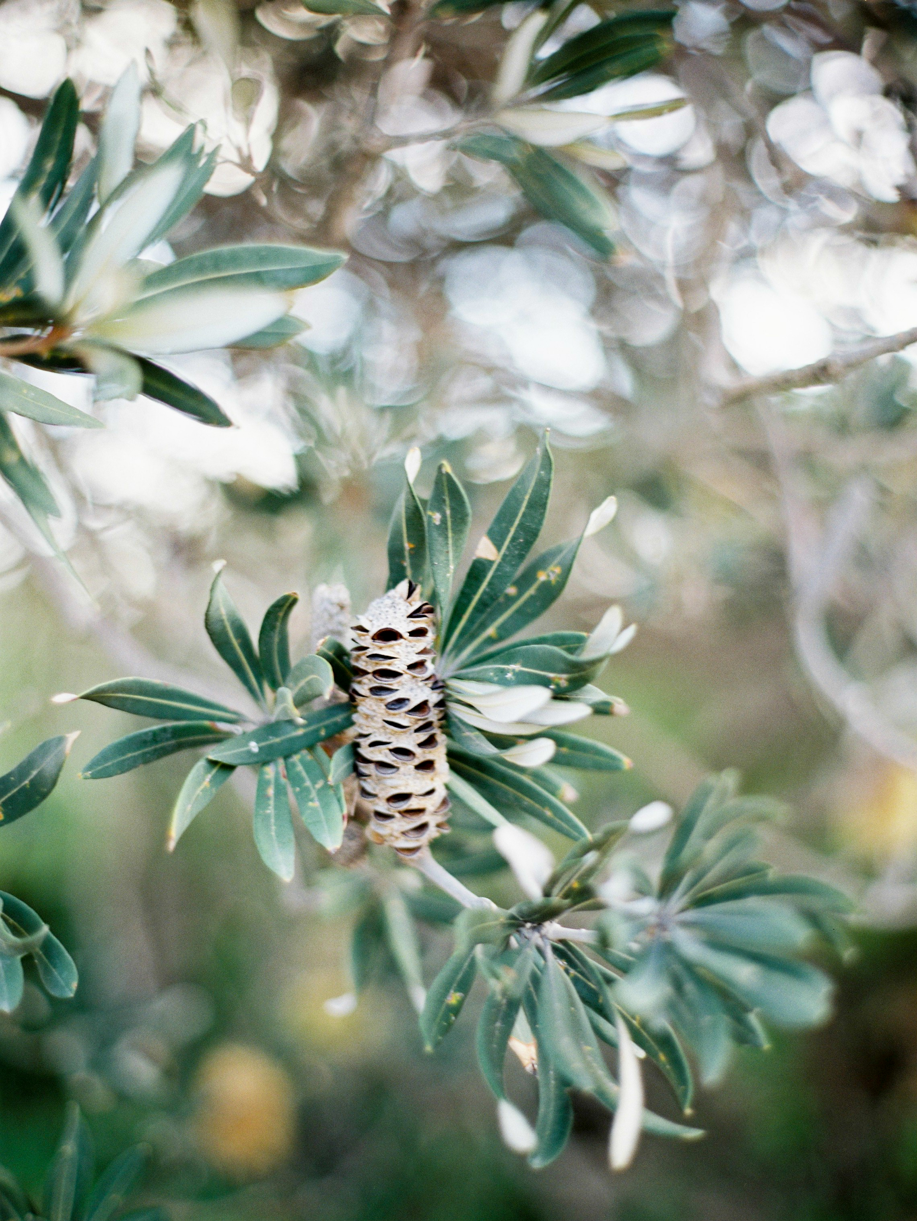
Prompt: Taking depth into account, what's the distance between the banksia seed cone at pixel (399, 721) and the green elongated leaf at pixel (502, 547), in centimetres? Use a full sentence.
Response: The actual distance between the banksia seed cone at pixel (399, 721) and the green elongated leaf at pixel (502, 547) is close to 7.0 cm.

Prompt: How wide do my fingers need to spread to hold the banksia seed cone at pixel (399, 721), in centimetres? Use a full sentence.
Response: The banksia seed cone at pixel (399, 721) is approximately 3.0 cm in width.

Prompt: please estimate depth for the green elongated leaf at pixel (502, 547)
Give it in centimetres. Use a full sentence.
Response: The estimated depth of the green elongated leaf at pixel (502, 547) from the camera is 30.7 cm.

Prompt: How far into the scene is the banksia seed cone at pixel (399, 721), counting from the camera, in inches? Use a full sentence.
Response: The depth of the banksia seed cone at pixel (399, 721) is 11.8 in.

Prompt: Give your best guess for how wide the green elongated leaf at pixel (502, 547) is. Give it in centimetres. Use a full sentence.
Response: The estimated width of the green elongated leaf at pixel (502, 547) is 1.5 cm.

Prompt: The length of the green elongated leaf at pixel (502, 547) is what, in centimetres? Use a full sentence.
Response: Tip to tip, the green elongated leaf at pixel (502, 547) measures about 8.3 cm.

